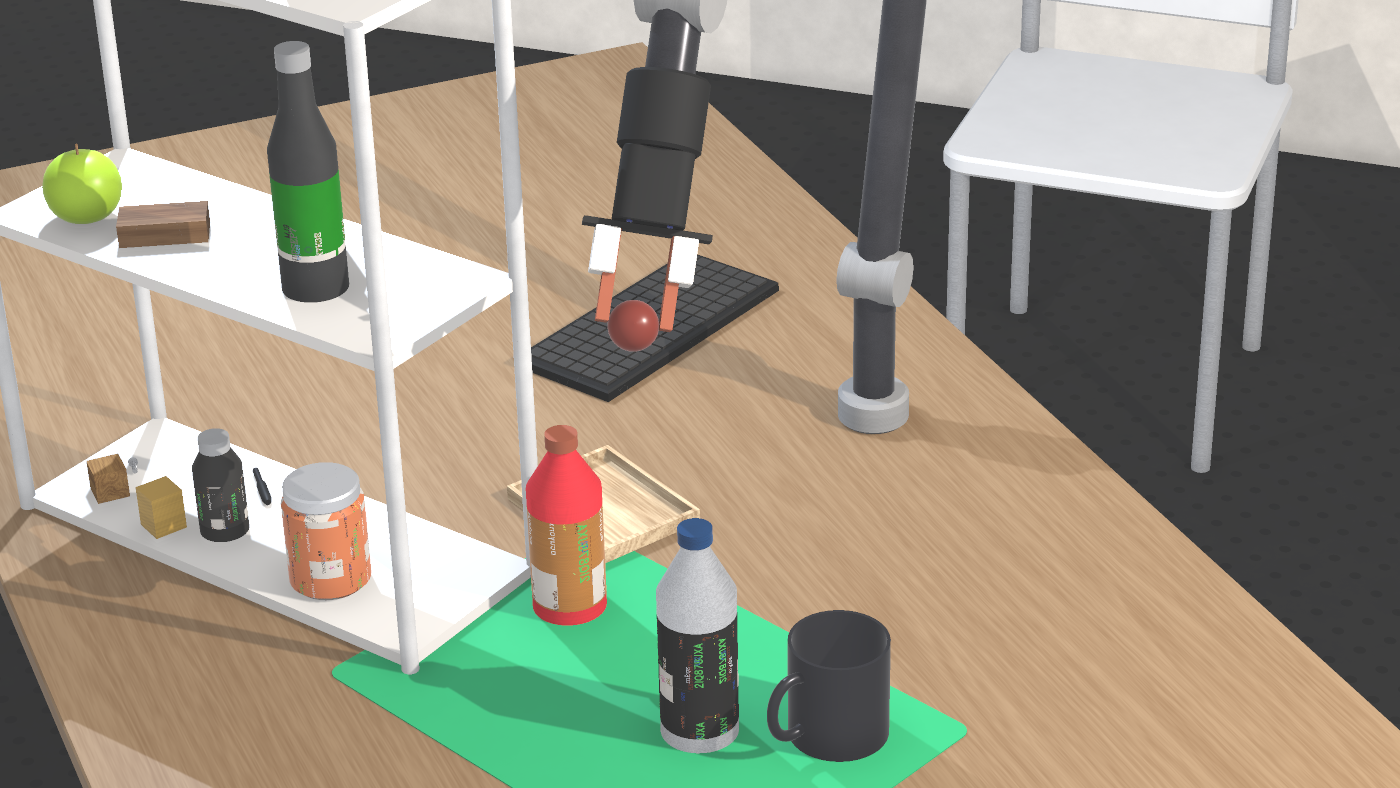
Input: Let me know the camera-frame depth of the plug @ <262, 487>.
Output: 2.81 metres
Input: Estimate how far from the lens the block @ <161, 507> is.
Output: 2.74 metres
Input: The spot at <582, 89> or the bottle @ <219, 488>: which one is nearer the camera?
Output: The bottle @ <219, 488>
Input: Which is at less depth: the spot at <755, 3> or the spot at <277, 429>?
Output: The spot at <277, 429>
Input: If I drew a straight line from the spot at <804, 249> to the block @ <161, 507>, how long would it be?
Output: 0.88 metres
